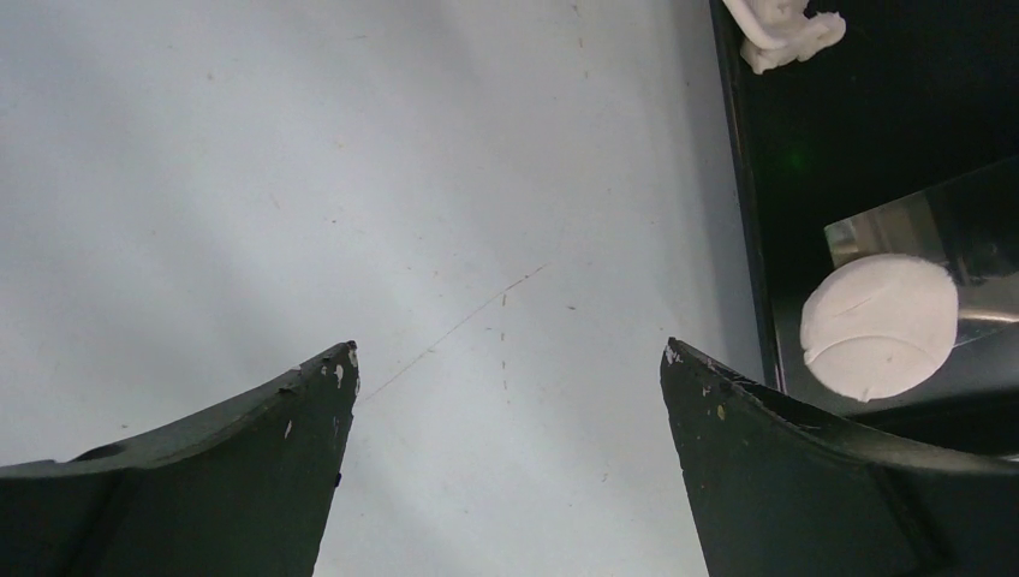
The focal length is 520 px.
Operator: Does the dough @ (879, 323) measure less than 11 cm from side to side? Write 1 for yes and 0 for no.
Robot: 1
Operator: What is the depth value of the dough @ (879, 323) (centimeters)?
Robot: ~21.2 cm
